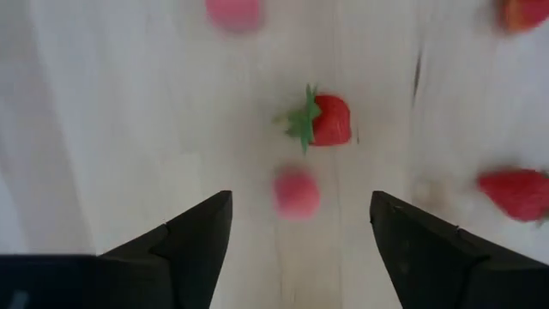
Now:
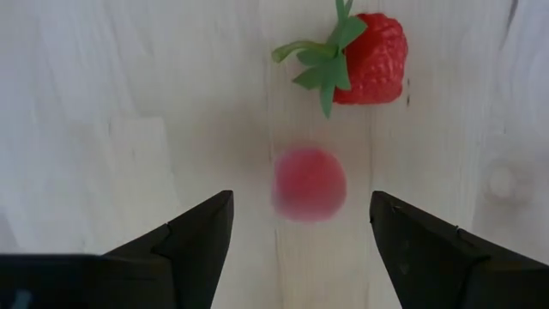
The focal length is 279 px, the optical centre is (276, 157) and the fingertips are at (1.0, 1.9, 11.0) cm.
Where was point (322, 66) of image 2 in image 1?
[301, 124]
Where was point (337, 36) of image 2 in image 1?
[308, 109]
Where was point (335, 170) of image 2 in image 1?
[313, 185]
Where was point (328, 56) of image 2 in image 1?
[304, 119]
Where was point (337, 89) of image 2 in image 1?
[309, 139]
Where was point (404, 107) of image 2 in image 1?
[355, 145]
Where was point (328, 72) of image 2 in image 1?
[305, 128]
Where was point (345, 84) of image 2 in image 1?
[313, 137]
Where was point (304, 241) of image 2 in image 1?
[295, 232]
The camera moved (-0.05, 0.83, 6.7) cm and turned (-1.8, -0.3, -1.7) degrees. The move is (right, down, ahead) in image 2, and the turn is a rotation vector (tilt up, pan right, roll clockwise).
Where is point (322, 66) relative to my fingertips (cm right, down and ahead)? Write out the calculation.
Match in image 1: (301, 124)
Lens distortion: small
Without the rotation = (301, 124) rotated by (1.8, 0.3, 1.7) degrees = (304, 116)
Disparity in y = 116 - 66 = 50 px
Pixels from centre = 116 - 157 = -41 px
Depth = (focal length · move down - pixels from centre · move ahead) / disparity = (279 · 0.83 - (-41) · 6.7) / 50 = (231.57 - (-274.7)) / 50 = 506.27 / 50 = 10.1 cm
Right of the camera = (x - centre x) · depth / focal length = (322 - 276) · 10.1 / 279 = 1.7 cm
Down from the camera = (y - centre y) · depth / focal length = (66 - 157) · 10.1 / 279 = -3.3 cm
From the fingertips = (right, down, depth) - fingertips = (1.7, -3.3, 10.1) - (1.0, 1.9, 11.0) = (0.7, -5.2, -0.9) cm
Is that point where the fingertips would close? no
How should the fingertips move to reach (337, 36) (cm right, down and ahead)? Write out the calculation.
Match in image 1: (308, 109)
Lens distortion: small
Without the rotation = (308, 109) rotated by (1.8, 0.3, 1.7) degrees = (311, 101)
Disparity in y = 101 - 36 = 65 px
Pixels from centre = 101 - 157 = -56 px
Depth = (focal length · move down - pixels from centre · move ahead) / disparity = (279 · 0.83 - (-56) · 6.7) / 65 = (231.57 - (-375.2)) / 65 = 606.77 / 65 = 9.3 cm
Right of the camera = (x - centre x) · depth / focal length = (337 - 276) · 9.3 / 279 = 2.0 cm
Down from the camera = (y - centre y) · depth / focal length = (36 - 157) · 9.3 / 279 = -4.0 cm
From the fingertips = (right, down, depth) - fingertips = (2.0, -4.0, 9.3) - (1.0, 1.9, 11.0) = (1.0, -5.9, -1.7) cm
Is that point where the fingertips would close? no
